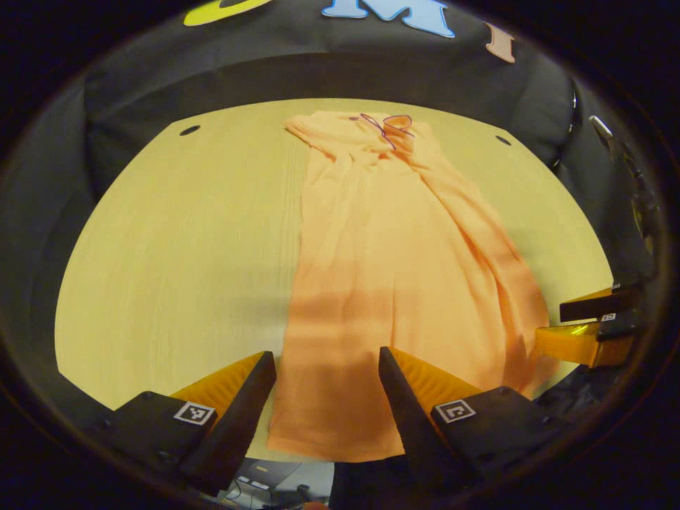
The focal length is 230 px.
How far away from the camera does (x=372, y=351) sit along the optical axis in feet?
0.520

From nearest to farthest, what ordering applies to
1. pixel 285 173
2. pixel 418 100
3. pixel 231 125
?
1. pixel 285 173
2. pixel 231 125
3. pixel 418 100

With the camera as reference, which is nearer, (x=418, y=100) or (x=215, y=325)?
(x=215, y=325)

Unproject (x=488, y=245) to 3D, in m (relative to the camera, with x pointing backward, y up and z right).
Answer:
(-0.212, 0.013, 0.164)

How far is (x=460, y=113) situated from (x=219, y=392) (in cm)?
88.7

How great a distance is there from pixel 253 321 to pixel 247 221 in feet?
0.413

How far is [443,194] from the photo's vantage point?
258 mm

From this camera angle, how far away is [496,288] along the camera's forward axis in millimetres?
188

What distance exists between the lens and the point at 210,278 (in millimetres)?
191

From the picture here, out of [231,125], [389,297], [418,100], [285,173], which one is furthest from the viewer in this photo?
[418,100]

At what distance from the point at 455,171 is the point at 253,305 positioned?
0.329m

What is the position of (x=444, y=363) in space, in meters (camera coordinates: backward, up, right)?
(-0.152, -0.099, 0.087)

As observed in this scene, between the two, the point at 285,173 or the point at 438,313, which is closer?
the point at 438,313

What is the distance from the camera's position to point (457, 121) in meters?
0.488

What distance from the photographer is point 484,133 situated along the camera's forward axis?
1.517 ft

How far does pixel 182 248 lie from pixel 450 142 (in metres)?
0.522

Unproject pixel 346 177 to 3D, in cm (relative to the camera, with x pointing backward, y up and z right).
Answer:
(-26.7, 10.9, 0.8)

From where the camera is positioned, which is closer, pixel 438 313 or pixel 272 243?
pixel 438 313

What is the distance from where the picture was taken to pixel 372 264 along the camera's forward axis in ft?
0.662

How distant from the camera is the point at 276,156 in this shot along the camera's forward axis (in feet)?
1.025

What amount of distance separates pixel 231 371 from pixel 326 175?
0.257 meters

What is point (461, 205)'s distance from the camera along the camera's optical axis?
0.802 ft

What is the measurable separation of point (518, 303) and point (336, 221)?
0.217 meters
